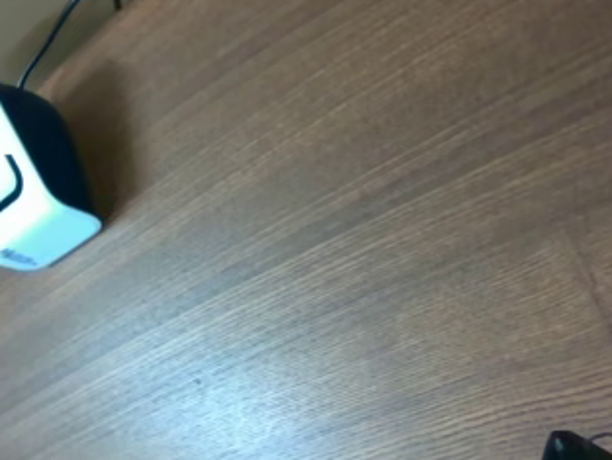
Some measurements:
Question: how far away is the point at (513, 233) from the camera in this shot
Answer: roughly 32.2 centimeters

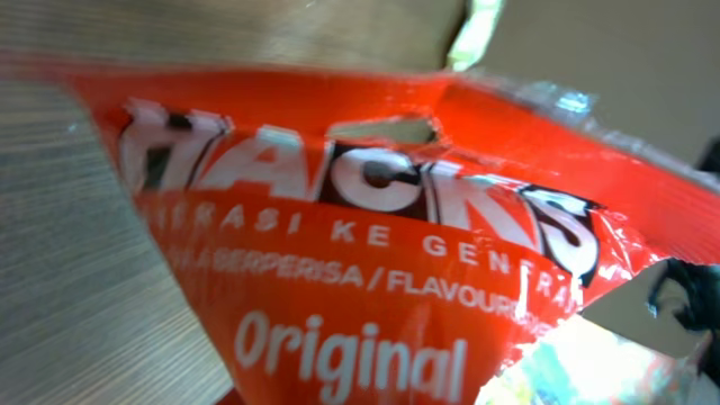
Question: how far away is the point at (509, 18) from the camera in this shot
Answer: roughly 71.1 centimeters

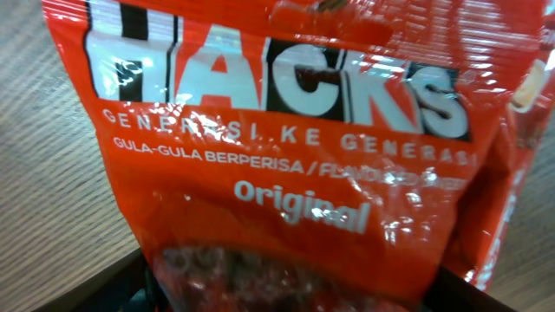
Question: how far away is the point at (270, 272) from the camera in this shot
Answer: roughly 6.7 centimeters

